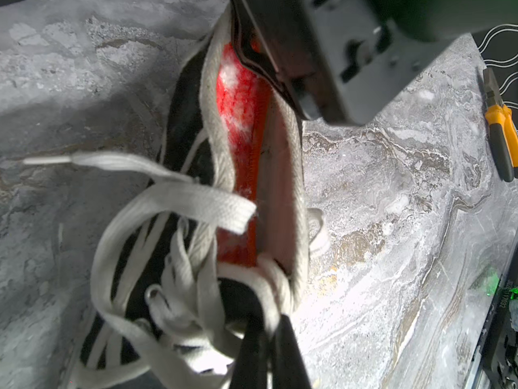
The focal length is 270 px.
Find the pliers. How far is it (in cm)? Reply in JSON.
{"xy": [502, 134], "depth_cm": 39.7}
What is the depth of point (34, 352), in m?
0.13
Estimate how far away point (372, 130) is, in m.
0.28
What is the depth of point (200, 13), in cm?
20.3
